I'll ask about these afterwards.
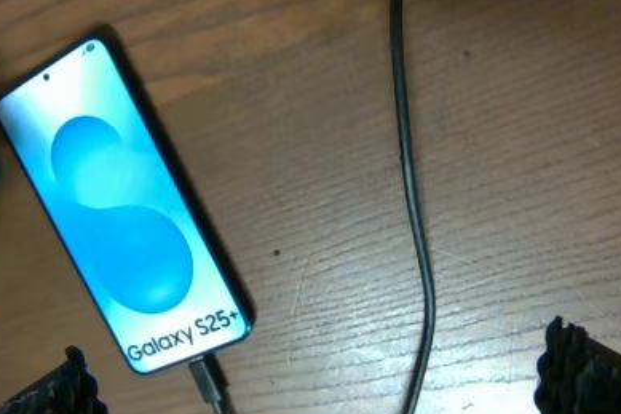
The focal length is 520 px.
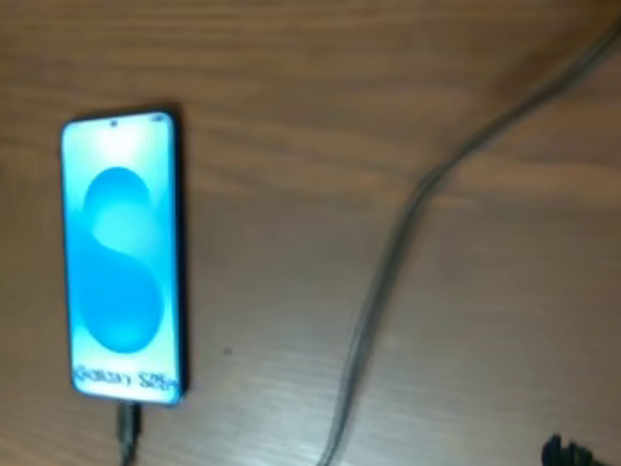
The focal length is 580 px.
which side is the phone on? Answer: Left
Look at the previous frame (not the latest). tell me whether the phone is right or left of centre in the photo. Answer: Left
